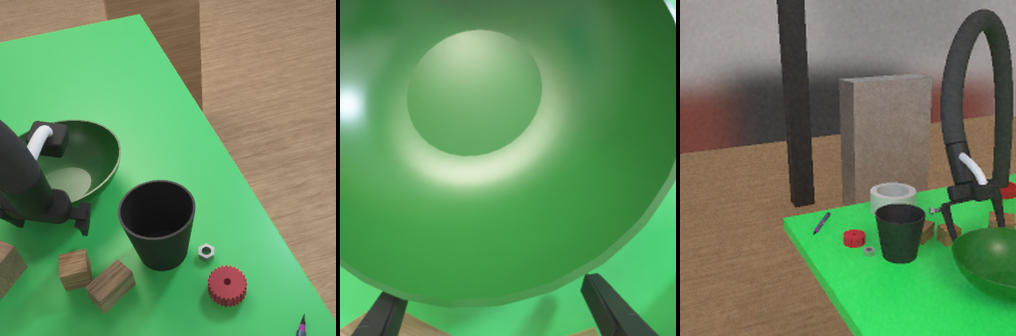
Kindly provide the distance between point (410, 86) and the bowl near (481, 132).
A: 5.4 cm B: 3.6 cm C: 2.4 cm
A

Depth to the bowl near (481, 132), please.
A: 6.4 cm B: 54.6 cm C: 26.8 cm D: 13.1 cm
D

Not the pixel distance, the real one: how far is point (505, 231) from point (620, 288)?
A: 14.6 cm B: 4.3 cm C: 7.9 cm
C

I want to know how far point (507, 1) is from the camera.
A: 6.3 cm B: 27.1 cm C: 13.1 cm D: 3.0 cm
C

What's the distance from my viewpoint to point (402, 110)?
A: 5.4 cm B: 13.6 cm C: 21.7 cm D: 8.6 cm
B

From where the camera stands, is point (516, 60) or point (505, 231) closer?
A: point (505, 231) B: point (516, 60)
A

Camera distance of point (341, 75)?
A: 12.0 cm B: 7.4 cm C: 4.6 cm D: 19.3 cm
A

